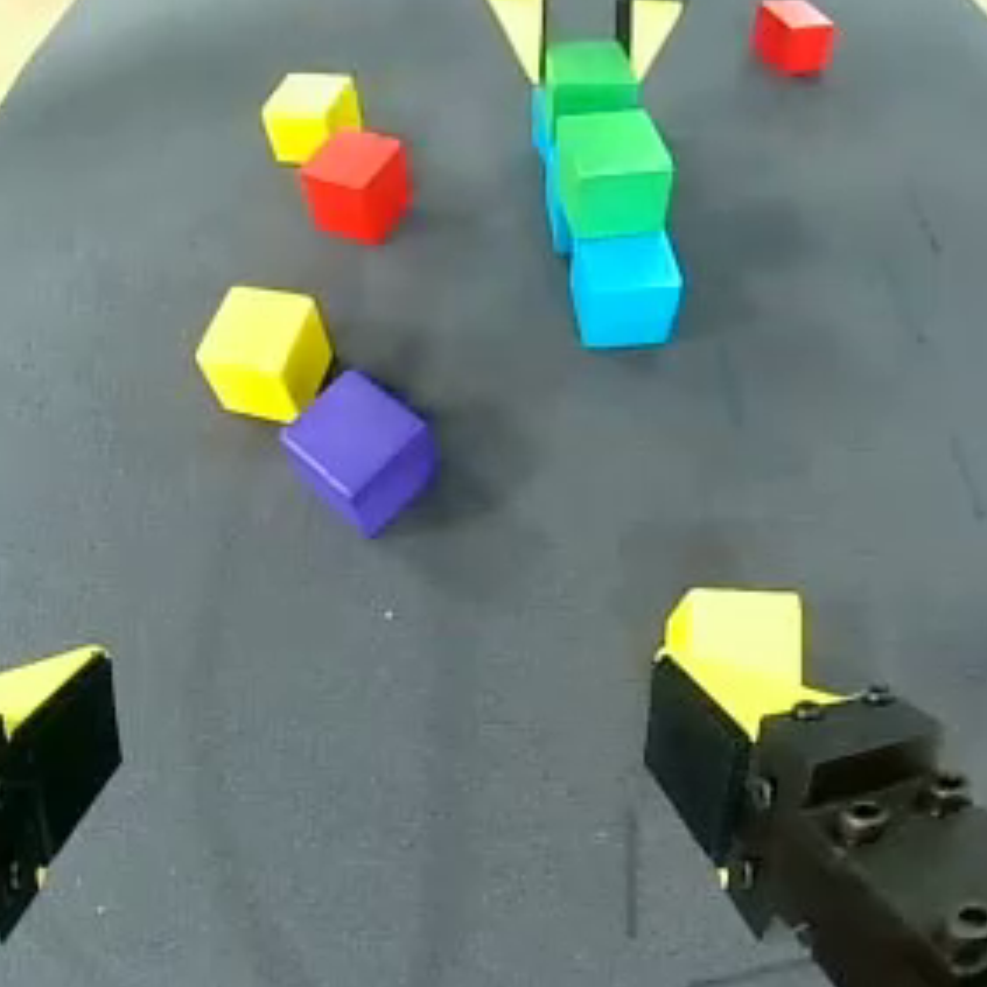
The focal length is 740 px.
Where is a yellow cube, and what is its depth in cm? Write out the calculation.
Pixel: (264, 355)
Edge pixels: (250, 415), (278, 292)
Span in the image = √((278 - 250)² + (415 - 292)²) = 126 px
True span ≈ 4.0 cm
Depth = focal length × true span / span in the image = 740 × 4.0 / 126 = 23.5 cm
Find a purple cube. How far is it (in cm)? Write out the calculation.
Pixel: (358, 442)
Edge pixels: (320, 491), (404, 407)
Span in the image = √((404 - 320)² + (491 - 407)²) = 119 px
True span ≈ 3.2 cm
Depth = focal length × true span / span in the image = 740 × 3.2 / 119 = 19.9 cm
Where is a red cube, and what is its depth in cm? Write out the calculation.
Pixel: (358, 180)
Edge pixels: (302, 187), (407, 187)
Span in the image = 407 - 302 = 105 px
True span ≈ 4.0 cm
Depth = focal length × true span / span in the image = 740 × 4.0 / 105 = 28.2 cm
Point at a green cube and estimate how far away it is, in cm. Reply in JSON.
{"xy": [614, 166], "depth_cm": 20.4}
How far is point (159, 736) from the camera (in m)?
0.189
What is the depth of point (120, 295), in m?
0.283
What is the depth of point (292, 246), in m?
0.284
